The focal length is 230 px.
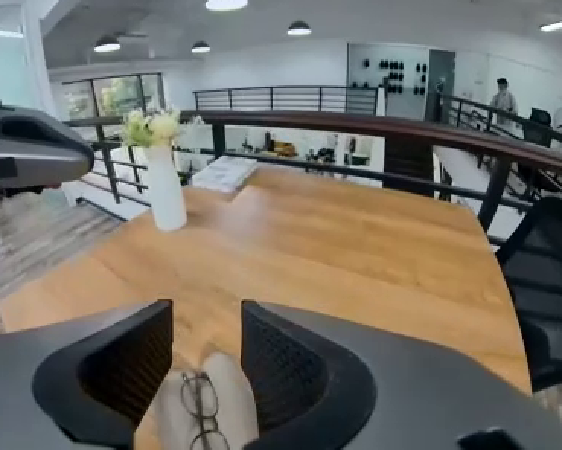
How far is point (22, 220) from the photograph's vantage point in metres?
1.613

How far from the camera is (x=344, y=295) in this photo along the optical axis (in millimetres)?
468

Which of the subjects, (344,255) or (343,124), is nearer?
(344,255)

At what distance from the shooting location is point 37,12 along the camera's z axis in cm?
80.1

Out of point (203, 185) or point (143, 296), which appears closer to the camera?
point (143, 296)

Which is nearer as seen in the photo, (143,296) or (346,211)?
(143,296)

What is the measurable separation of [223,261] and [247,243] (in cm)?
8.3

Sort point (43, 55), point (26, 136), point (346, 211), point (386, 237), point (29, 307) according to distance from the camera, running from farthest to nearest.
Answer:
point (43, 55)
point (346, 211)
point (386, 237)
point (29, 307)
point (26, 136)

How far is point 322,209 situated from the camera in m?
0.724

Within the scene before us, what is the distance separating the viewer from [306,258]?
1.790 feet

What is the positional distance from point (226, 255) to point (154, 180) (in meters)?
0.260

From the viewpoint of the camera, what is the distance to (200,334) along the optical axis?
36.6 centimetres

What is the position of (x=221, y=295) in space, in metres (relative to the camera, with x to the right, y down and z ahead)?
(-0.110, 0.139, 0.440)

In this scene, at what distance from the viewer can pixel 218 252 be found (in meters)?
0.536

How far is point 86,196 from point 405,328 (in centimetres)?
301.8

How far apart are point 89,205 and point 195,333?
8.743 feet

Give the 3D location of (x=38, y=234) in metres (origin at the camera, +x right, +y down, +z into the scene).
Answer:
(-2.385, 0.205, 1.531)

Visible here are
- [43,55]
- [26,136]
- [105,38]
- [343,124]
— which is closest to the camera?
[26,136]

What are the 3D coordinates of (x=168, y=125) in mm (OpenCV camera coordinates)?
(-247, -223, 444)

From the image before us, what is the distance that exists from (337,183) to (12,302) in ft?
3.410

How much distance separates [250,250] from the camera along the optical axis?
55.1cm

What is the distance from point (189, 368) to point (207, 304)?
0.412 ft

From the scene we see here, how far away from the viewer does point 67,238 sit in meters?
1.579
